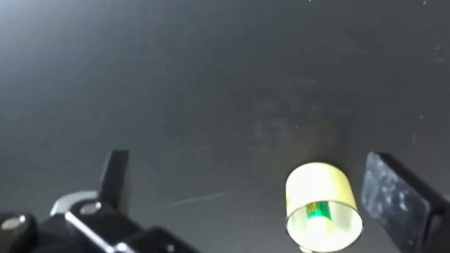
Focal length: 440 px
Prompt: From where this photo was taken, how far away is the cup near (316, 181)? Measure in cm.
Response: about 57.6 centimeters

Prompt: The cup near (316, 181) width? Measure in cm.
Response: about 8.4 centimeters

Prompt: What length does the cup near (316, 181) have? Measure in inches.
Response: about 4.7 inches

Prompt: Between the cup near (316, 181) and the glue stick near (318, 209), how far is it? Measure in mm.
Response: about 39 millimeters

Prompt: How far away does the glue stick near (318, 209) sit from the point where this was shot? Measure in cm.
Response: about 55.4 centimeters

